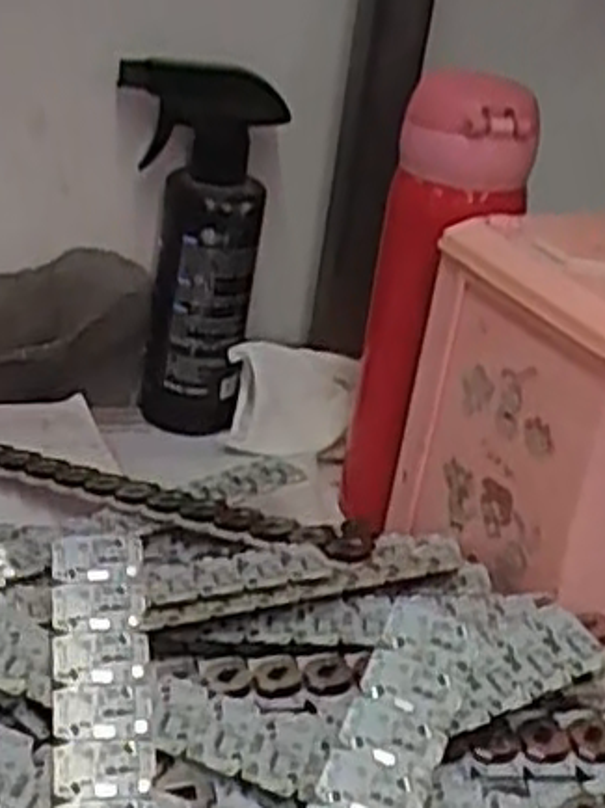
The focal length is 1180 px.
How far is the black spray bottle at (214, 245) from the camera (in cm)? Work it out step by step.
Opposite edges: (203, 62), (226, 428)
True size ≈ 20.5 cm
Size in pixels = √((226 - 203)² + (428 - 62)²) = 367 px
Distance from the camera = focal length · true size / size in pixels = 1180 · 20.5 / 367 = 65.9 cm
